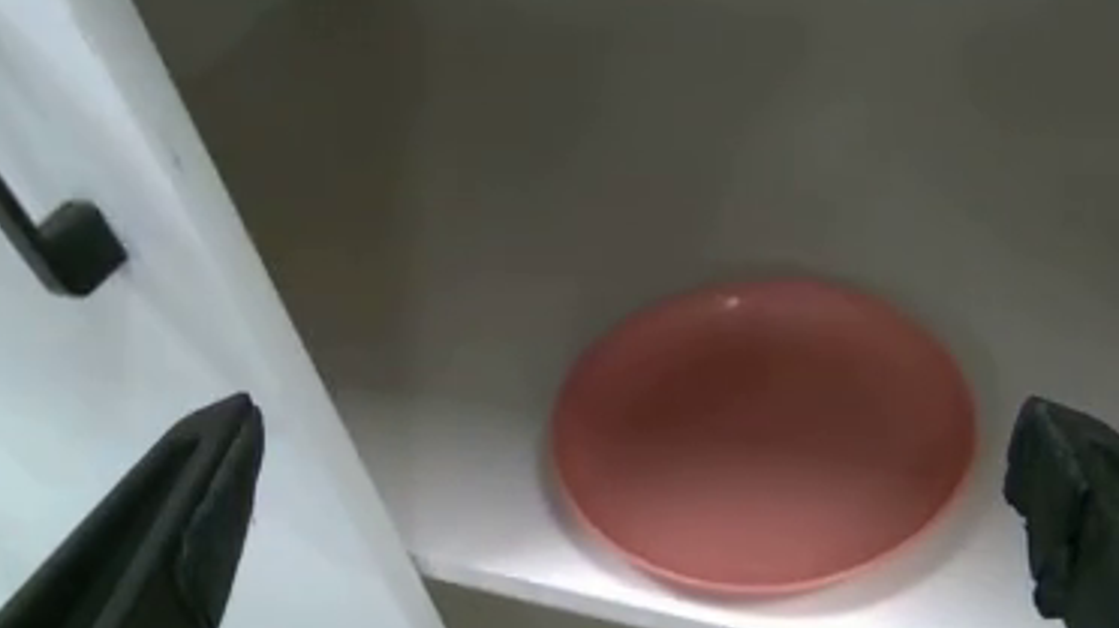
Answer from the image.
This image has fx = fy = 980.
distance from camera to the pink plate: 382 mm
the pink plate breadth: 159 mm
